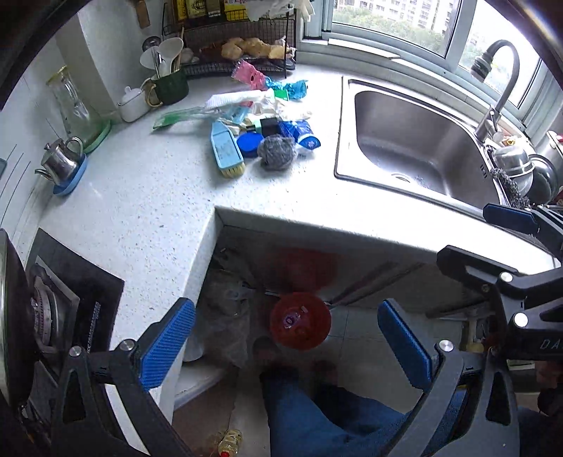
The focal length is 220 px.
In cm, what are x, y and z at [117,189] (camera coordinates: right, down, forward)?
(-30.8, -8.5, 30.1)

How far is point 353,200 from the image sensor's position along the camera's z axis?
0.935ft

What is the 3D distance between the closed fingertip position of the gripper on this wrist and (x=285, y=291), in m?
0.757

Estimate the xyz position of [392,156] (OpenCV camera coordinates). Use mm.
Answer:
(348, -255, 597)

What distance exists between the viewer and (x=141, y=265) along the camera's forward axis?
0.244m

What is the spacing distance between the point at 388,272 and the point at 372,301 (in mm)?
430

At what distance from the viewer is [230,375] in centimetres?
74.8

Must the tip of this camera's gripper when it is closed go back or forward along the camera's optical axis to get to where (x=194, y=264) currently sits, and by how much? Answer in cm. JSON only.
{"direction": "forward", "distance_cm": 12.0}

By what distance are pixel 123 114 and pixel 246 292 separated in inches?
29.18

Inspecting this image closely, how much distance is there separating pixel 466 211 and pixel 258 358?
0.941 meters

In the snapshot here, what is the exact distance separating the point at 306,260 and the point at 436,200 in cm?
29.5

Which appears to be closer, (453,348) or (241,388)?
(453,348)

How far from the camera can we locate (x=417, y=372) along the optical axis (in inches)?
2.38

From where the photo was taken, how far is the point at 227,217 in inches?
11.68

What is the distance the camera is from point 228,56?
15.39 inches

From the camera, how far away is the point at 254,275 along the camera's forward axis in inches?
26.77

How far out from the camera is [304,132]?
0.312 metres

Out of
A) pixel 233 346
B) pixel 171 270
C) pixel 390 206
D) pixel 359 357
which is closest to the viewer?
pixel 171 270

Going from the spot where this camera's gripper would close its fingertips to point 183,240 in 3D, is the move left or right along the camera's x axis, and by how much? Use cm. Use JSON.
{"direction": "left", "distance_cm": 13.2}

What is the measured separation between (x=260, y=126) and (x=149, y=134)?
10.46 inches

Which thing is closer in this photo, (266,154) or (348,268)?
(266,154)

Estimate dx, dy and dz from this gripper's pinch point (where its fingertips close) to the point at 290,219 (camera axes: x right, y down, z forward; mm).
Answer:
(7, -56, 143)

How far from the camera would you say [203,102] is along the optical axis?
40.9 cm

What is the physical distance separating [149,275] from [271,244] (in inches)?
8.90

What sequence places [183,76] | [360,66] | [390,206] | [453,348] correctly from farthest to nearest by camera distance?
[360,66] → [183,76] → [390,206] → [453,348]

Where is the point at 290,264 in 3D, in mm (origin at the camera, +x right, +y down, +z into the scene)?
(15, 69, 518)

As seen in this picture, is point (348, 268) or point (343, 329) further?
point (343, 329)
